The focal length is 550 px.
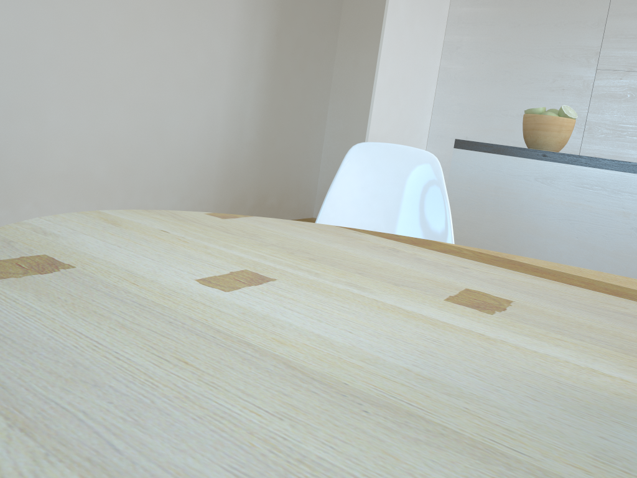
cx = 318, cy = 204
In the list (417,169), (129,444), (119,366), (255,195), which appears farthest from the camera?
(255,195)

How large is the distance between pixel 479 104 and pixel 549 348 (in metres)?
3.76

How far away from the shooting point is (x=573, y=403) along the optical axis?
44 centimetres

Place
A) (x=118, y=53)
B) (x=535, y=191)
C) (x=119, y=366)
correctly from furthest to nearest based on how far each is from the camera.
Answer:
(x=118, y=53), (x=535, y=191), (x=119, y=366)

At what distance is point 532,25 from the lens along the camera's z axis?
3865mm

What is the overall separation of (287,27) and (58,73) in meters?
2.17

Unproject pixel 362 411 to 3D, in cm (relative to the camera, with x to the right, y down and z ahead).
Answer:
(3, 14, 38)

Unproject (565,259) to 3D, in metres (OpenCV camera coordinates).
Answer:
(0.96, 0.22, 2.13)

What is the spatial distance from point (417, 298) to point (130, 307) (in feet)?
1.11

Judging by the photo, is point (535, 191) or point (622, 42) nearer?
point (535, 191)

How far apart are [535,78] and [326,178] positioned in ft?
7.64

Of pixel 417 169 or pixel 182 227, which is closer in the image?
pixel 182 227

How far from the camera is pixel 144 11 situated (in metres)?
3.55

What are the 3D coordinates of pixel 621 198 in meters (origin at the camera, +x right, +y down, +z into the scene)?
(1.11, -0.02, 2.02)

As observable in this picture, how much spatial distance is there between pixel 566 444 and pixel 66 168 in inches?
134

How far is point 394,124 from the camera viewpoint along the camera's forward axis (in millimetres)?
3799

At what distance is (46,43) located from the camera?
121 inches

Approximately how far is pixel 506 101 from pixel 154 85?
8.15 ft

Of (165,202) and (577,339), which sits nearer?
(577,339)

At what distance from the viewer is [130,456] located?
30 cm

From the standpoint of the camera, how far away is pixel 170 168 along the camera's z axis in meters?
3.99

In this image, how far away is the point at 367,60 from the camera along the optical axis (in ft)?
17.3

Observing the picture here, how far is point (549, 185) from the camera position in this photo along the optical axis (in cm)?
215
